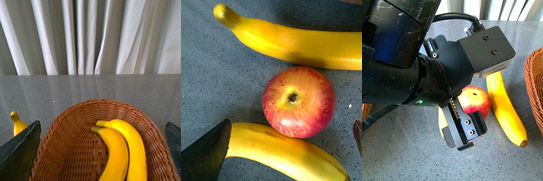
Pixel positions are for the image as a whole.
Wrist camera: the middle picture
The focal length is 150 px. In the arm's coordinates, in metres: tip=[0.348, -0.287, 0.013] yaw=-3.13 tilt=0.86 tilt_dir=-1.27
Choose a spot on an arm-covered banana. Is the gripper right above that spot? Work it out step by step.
Arm-covered banana: pixel (281, 149)
Where the gripper would land: (295, 126)
Error right in the picture ≈ -0.019 m
Error up in the picture ≈ -0.020 m
Picture right, in the arm's axes = (cos(yaw), sin(yaw)) = (cos(-3.13), sin(-3.13)) = (-1.000, -0.012)
Picture up, in the arm's axes = (-sin(yaw), cos(yaw)) = (0.012, -1.000)
Move = error right × picture right + error up × picture up = -0.019 × (-1.000, -0.012) + (-0.020) × (0.012, -1.000) = (0.019, 0.020) m
Goal = tip + move = (0.348, -0.287) + (0.019, 0.020) = (0.367, -0.267) m
Distance to move = √(0.019² + 0.020²) = 0.028 m
Lined up (within 0.02 m)? 0.028 ≥ 0.02, so no
